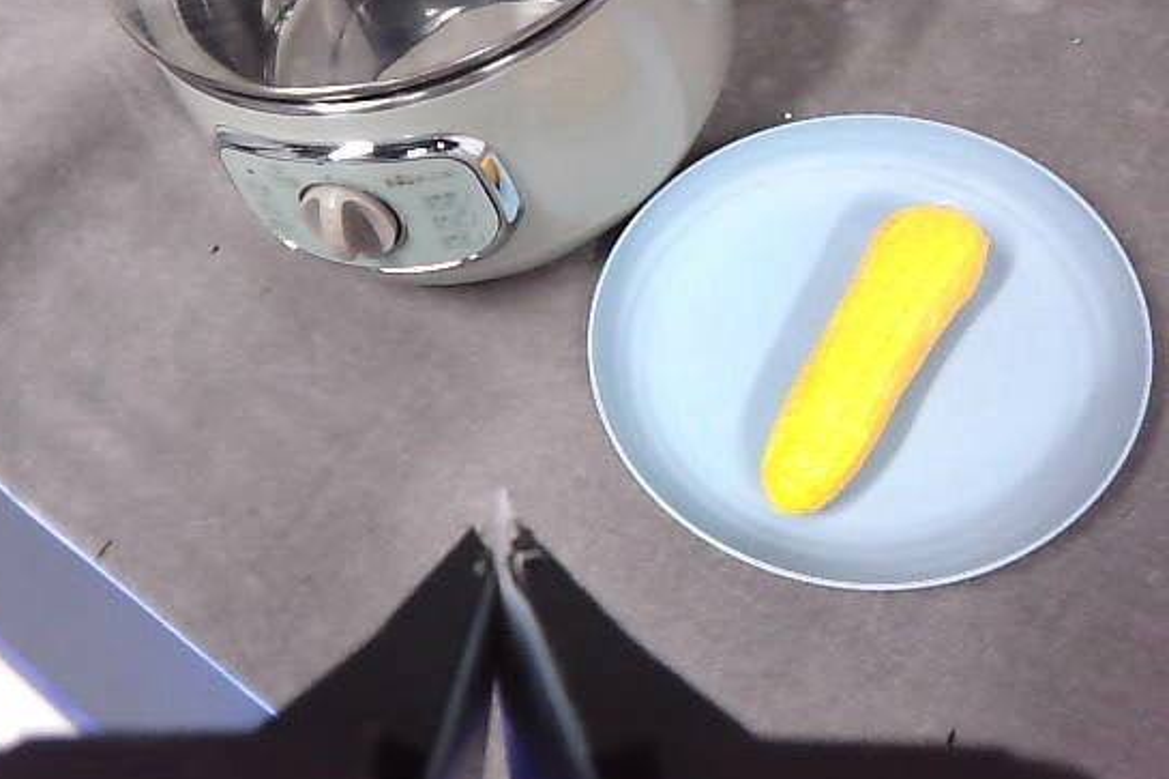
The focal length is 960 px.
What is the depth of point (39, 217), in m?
0.537
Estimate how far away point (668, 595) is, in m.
0.364
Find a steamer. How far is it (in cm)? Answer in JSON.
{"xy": [440, 84], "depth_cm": 32.7}
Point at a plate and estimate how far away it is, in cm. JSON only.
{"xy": [1062, 368], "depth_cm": 36.1}
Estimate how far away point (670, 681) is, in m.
0.089
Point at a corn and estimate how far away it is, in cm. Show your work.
Position in the image: (874, 357)
Endpoints: (782, 511), (954, 209)
Size in pixels = √((954 − 782)² + (511 − 209)²) = 348 px
Physical size ≈ 13.2 cm
Depth = focal length × physical size / size in pixels = 960 × 13.2 / 348 = 36.4 cm
